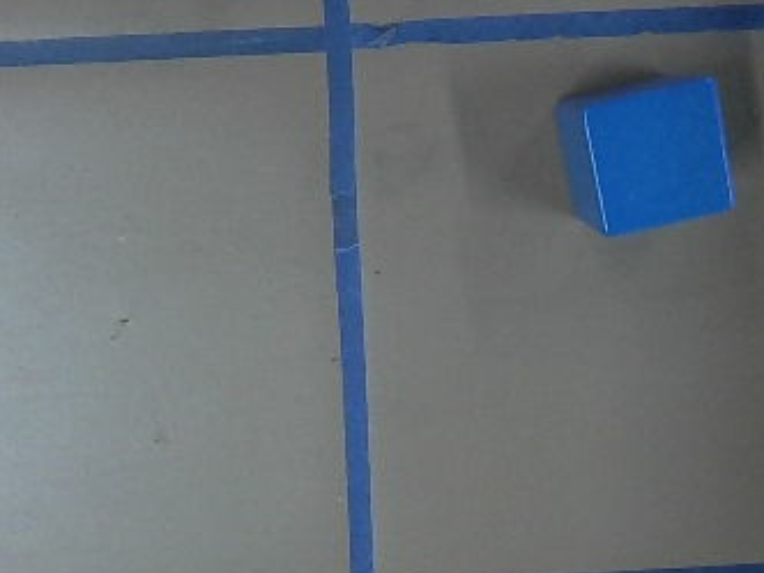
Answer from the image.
What's the actual width across the blue block near (647,143) in inches? Number only.
2.3
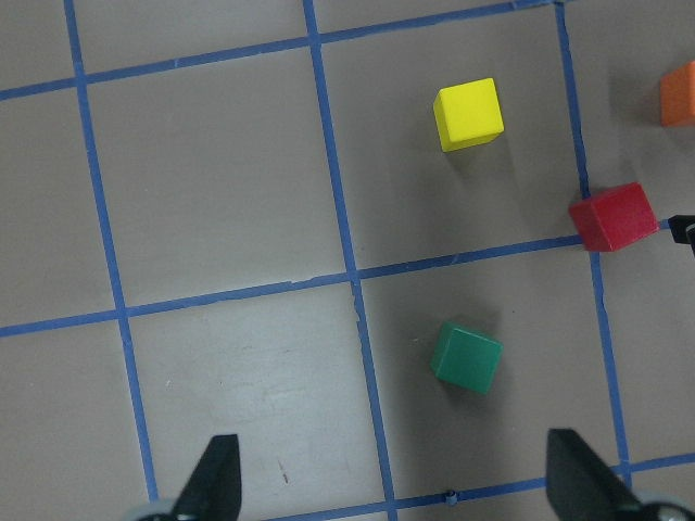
What's the actual width across the green block near (467,355) in inches? Number only.
2.2
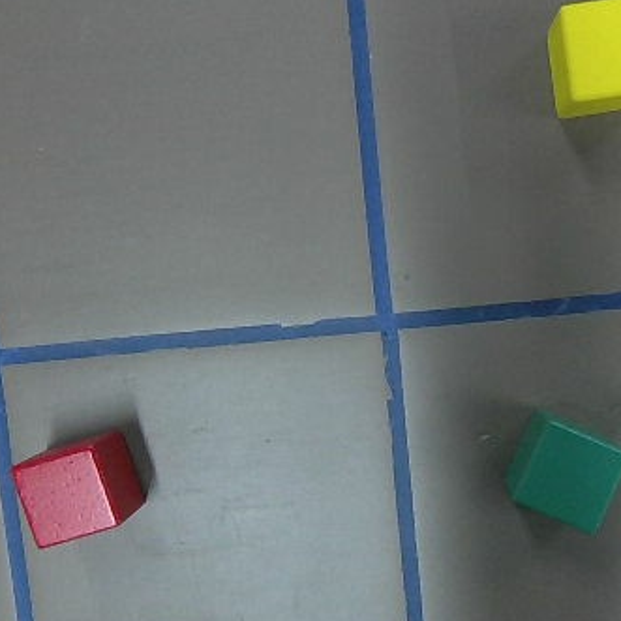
What's the actual width across the red block near (77,490) in inches? Number only.
2.6
